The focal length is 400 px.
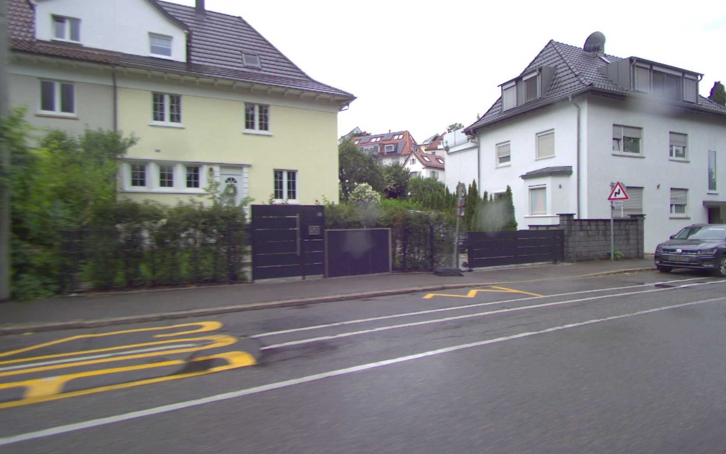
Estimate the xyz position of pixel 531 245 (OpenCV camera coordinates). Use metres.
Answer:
(6.18, 0.66, 14.52)

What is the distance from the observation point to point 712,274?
475 inches

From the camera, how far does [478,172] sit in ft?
83.5

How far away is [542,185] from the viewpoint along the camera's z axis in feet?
65.9

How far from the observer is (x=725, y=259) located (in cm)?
1289

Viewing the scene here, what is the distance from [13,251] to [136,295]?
2431 millimetres

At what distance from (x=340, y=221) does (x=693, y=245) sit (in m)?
11.2

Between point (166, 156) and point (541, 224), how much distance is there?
15.6 metres

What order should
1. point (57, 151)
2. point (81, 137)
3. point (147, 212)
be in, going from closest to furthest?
1. point (147, 212)
2. point (57, 151)
3. point (81, 137)

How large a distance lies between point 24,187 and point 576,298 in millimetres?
10536

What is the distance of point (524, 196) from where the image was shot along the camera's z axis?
68.9 feet

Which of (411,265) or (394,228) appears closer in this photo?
(394,228)

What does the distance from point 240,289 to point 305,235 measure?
248 centimetres

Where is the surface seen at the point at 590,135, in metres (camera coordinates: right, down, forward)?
(10.81, -4.19, 18.74)

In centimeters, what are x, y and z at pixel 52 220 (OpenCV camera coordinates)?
(-644, -13, 845)

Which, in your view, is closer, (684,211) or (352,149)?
(684,211)

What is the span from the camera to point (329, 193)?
19575 mm

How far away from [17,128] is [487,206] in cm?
1699

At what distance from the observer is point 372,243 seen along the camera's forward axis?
1123 cm

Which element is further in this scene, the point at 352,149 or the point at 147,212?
the point at 352,149

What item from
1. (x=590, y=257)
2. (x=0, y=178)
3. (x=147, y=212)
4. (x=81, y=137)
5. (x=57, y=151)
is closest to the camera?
(x=0, y=178)

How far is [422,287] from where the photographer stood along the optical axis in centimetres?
945

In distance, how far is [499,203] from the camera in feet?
59.3
